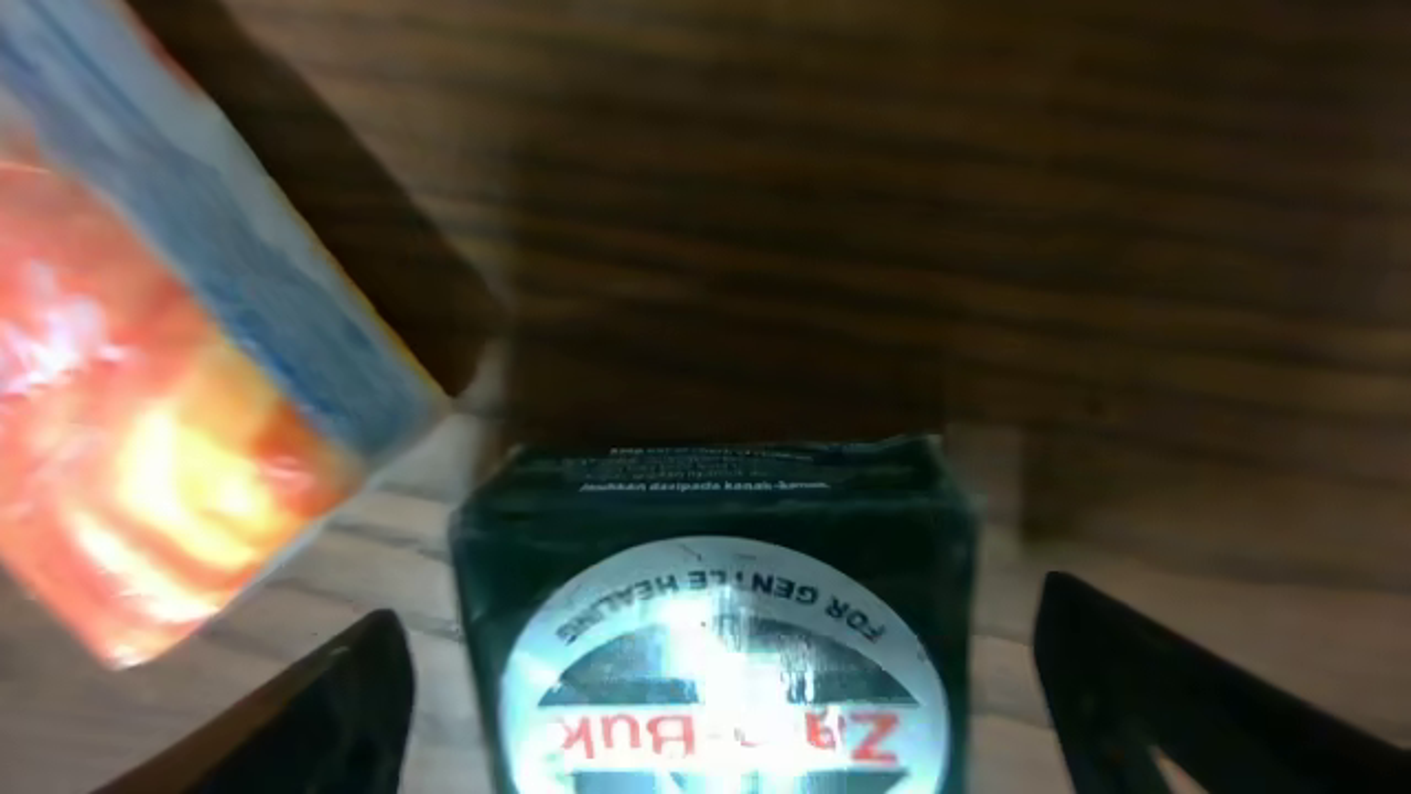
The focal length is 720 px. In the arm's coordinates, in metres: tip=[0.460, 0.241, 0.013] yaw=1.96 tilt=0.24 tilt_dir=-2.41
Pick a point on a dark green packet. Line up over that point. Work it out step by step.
Dark green packet: at (717, 587)
Going straight down, the gripper lands at: (697, 656)
Offset right in the picture ≈ 0.004 m
Offset up in the picture ≈ 0.018 m
Picture right, in the arm's axes = (cos(yaw), sin(yaw)) = (cos(1.96), sin(1.96)) = (-0.379, 0.925)
Picture up, in the arm's axes = (-sin(yaw), cos(yaw)) = (-0.925, -0.379)
Move = offset right * picture right + offset up * picture up = 0.004 * (-0.379, 0.925) + 0.018 * (-0.925, -0.379) = (-0.018, -0.003) m
New position = tip + move = (0.460, 0.241) + (-0.018, -0.003) = (0.442, 0.238) m
Distance to move = sqrt((-0.018)^2 + (-0.003)^2) = 0.018 m
Lined up before moving (within 0.02 m)? 0.018 < 0.02, so yes
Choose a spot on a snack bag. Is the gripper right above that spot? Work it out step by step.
Snack bag: at (217, 389)
Going straight down, the gripper lands at: (697, 656)
Offset right in the picture ≈ -0.053 m
Offset up in the picture ≈ 0.037 m
Picture right, in the arm's axes = (cos(yaw), sin(yaw)) = (cos(1.96), sin(1.96)) = (-0.379, 0.925)
Picture up, in the arm's axes = (-sin(yaw), cos(yaw)) = (-0.925, -0.379)
Move = offset right * picture right + offset up * picture up = -0.053 * (-0.379, 0.925) + 0.037 * (-0.925, -0.379) = (-0.014, -0.063) m
New position = tip + move = (0.460, 0.241) + (-0.014, -0.063) = (0.446, 0.178) m
Distance to move = sqrt((-0.014)^2 + (-0.063)^2) = 0.065 m
Lined up (within 0.02 m)? 0.065 >= 0.02, so no
